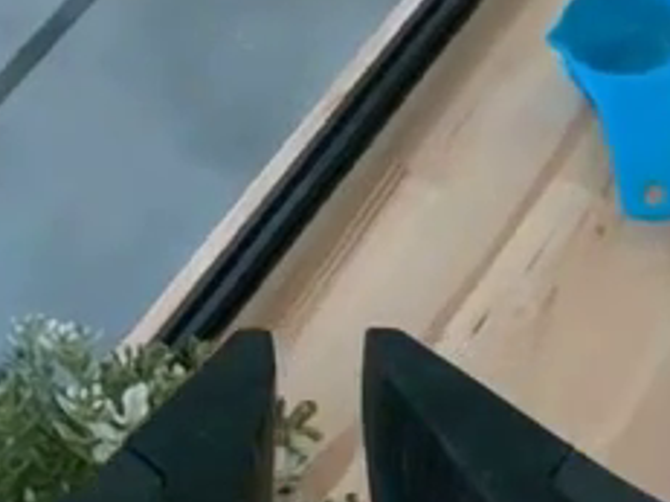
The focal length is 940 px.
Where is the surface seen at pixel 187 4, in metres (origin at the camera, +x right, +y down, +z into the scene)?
(-0.306, -0.508, 1.897)

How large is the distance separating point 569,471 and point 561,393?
1.189 ft

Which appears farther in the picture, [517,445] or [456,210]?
[456,210]

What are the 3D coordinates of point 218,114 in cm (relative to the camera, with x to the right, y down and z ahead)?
(-21.6, -25.2, 171.5)

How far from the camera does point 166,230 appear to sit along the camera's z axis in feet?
5.282

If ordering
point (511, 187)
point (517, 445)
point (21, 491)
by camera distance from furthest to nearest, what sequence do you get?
point (511, 187), point (21, 491), point (517, 445)

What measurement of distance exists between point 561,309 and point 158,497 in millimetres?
395

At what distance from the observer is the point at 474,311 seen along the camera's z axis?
0.454 m

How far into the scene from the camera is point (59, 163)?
5.795ft

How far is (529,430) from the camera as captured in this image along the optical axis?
8.2 cm

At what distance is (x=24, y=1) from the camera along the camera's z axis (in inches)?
80.71

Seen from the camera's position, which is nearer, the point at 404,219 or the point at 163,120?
the point at 404,219

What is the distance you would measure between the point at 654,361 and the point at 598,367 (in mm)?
23

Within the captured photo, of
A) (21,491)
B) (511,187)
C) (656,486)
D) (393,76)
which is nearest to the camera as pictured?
(21,491)

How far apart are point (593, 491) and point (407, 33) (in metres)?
0.486

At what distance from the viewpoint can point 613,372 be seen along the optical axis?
0.424 m

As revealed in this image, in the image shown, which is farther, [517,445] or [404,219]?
[404,219]

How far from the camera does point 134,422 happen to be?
0.230 meters

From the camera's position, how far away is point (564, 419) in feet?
1.374

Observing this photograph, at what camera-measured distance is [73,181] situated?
172.9 cm

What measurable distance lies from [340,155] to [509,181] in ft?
0.293

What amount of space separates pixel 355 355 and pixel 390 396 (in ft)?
1.204

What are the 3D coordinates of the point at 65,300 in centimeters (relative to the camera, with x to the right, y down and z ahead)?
(-46.7, 8.5, 159.1)
